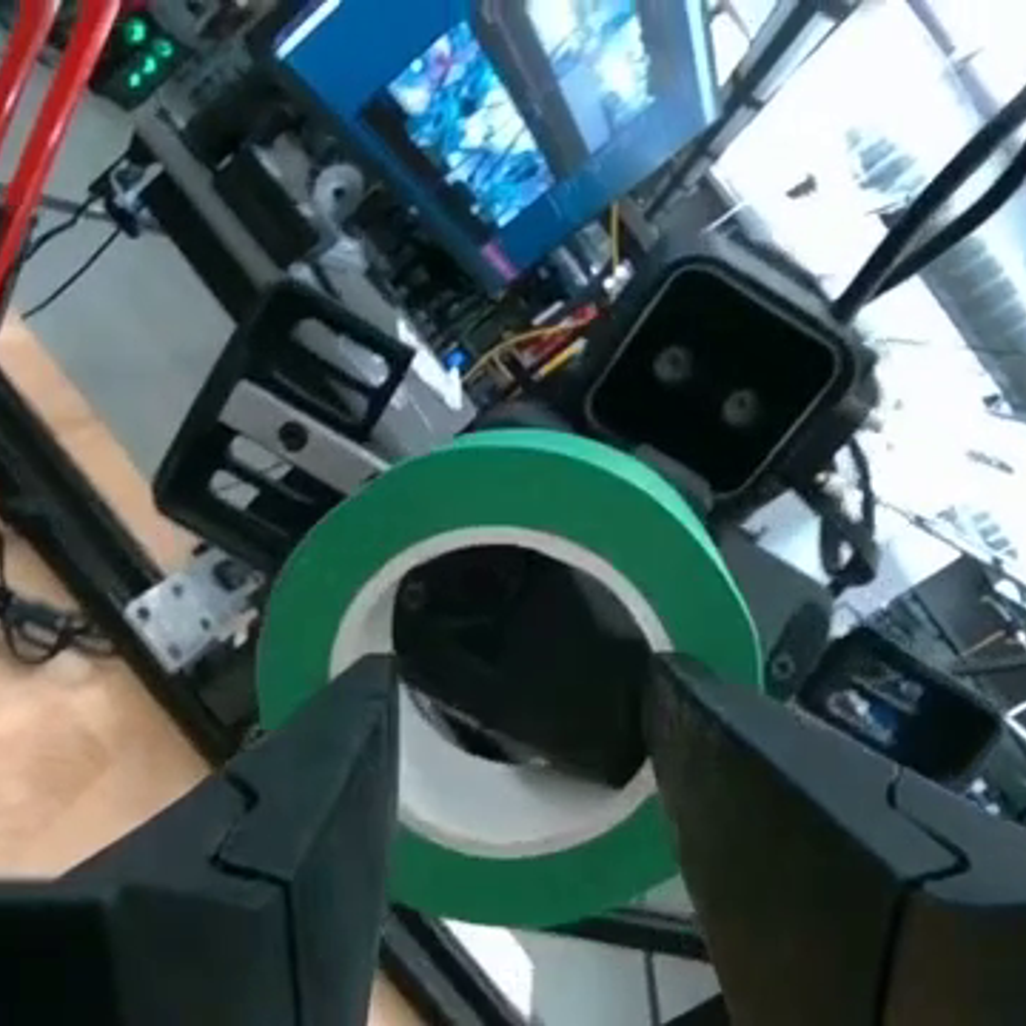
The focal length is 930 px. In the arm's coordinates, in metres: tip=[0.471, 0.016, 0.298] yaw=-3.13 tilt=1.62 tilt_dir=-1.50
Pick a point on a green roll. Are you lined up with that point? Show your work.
Green roll: at (528, 850)
Going straight down, the gripper lands at: (523, 683)
Error right in the picture: about 0.016 m
Error up in the picture: about -0.005 m
Picture right, in the arm's axes = (cos(yaw), sin(yaw)) = (cos(-3.13), sin(-3.13)) = (-1.000, -0.012)
Picture up, in the arm's axes = (-sin(yaw), cos(yaw)) = (0.012, -1.000)
Move = error right * picture right + error up * picture up = 0.016 * (-1.000, -0.012) + (-0.005) * (0.012, -1.000) = (-0.016, 0.005) m
Target = tip + move = (0.471, 0.016) + (-0.016, 0.005) = (0.455, 0.021) m
Distance to move = sqrt((-0.016)^2 + 0.005^2) = 0.017 m
Lined up (within 0.02 m)? 0.017 < 0.02, so yes
